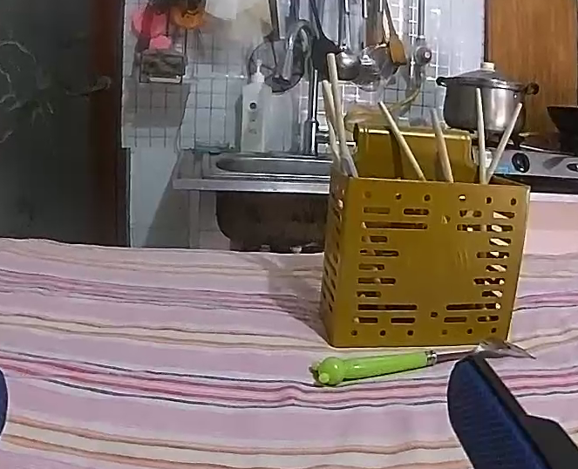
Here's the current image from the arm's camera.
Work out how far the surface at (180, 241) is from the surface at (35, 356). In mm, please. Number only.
1395
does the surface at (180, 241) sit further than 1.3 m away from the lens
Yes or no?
yes
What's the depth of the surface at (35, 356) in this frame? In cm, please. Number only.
33.0
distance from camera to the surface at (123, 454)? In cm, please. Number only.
25.1
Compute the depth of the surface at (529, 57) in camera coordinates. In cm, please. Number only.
173.2
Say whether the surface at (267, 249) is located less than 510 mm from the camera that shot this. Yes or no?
no
